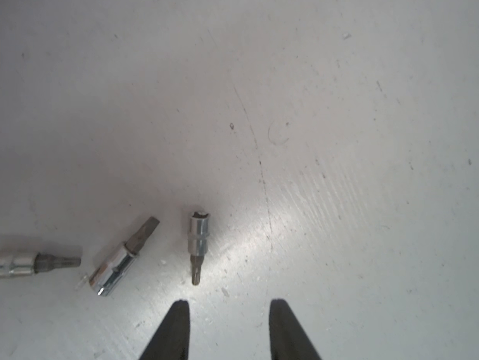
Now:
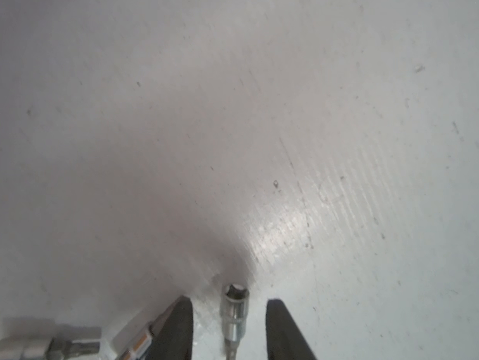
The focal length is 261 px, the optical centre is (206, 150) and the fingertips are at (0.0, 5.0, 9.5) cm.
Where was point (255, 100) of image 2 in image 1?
[213, 55]
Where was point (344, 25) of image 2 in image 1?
out of view
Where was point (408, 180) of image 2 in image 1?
[342, 129]
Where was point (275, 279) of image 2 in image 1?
[233, 209]
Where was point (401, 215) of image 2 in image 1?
[338, 158]
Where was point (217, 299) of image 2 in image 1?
[183, 224]
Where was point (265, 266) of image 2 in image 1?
[224, 197]
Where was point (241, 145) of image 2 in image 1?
[202, 93]
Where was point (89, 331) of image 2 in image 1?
[71, 249]
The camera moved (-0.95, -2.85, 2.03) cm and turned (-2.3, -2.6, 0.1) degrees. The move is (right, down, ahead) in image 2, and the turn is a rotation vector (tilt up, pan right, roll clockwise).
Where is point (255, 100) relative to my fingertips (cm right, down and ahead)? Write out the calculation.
In image 1: (213, 55)
Lens distortion: small
With the camera's turn undone = (213, 55) rotated by (2.3, 2.6, -0.1) degrees = (225, 43)
Parallax in y = 43 − 100 = -57 px
Pixels from centre = 43 − 150 = -107 px
Depth = (focal length × move down − pixels from centre × move ahead) ÷ parallax = (261 × (-2.85) − (-107) × 2.03) ÷ (-57) = (-743.85 − (-217.21)) ÷ (-57) = -526.64 ÷ (-57) = 9.2 cm
Right of the camera = (x − centre x) × depth ÷ focal length = (255 − 206) × 9.2 ÷ 261 = 1.7 cm
Down from the camera = (y − centre y) × depth ÷ focal length = (100 − 150) × 9.2 ÷ 261 = -1.8 cm
From the fingertips = (right, down, depth) − fingertips = (1.7, -1.8, 9.2) − (0.0, 5.0, 9.5) = (1.7, -6.8, -0.3) cm
If I closed now, would that point be between the fingertips? no
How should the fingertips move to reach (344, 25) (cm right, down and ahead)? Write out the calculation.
In image 1: out of view, so can't triangulate
Estimated depth ≈ 10.1 cm
Right of the camera ≈ 5.3 cm
Down from the camera ≈ -4.6 cm
From the fingertips = (right, down, depth) − fingertips = (5.3, -4.6, 10.1) − (0.0, 5.0, 9.5) = (5.3, -9.6, 0.6) cm
If I closed now, would that point be between the fingertips? no
